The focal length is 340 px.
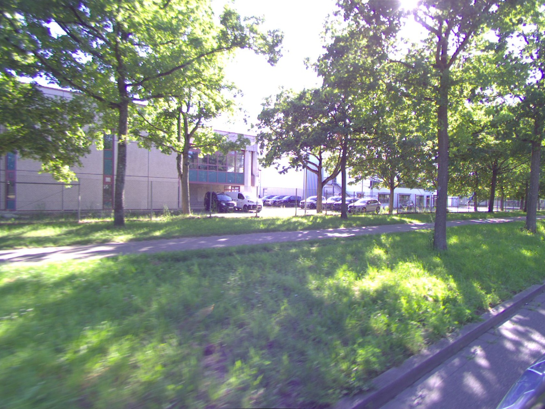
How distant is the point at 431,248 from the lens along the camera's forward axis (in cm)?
887

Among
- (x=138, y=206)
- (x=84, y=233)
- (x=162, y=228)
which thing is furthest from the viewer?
(x=138, y=206)

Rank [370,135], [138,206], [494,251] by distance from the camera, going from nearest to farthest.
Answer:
[494,251], [370,135], [138,206]

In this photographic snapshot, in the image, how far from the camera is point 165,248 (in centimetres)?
780

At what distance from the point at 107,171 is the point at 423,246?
2186 centimetres

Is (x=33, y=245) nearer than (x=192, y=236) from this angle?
Yes

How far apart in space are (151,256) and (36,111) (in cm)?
973

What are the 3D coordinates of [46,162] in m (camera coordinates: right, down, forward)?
(-10.83, -1.95, 15.98)

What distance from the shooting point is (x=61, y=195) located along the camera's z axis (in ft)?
72.4

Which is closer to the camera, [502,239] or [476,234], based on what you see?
[502,239]

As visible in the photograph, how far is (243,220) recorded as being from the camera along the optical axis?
49.6 feet

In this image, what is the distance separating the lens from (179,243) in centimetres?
886

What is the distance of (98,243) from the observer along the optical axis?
26.9ft

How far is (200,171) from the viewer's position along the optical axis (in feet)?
112

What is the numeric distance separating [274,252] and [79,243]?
15.5ft

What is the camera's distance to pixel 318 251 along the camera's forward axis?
8.12 m

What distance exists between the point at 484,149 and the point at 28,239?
26.9 meters

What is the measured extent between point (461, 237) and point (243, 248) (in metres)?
8.38

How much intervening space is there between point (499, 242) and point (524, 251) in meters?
1.58

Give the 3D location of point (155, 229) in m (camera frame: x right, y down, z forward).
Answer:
(-3.81, 0.77, 10.96)

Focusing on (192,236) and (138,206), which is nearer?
(192,236)

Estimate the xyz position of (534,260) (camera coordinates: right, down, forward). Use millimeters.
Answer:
(5865, 1207, 7693)

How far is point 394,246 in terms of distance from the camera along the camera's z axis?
9.45 meters
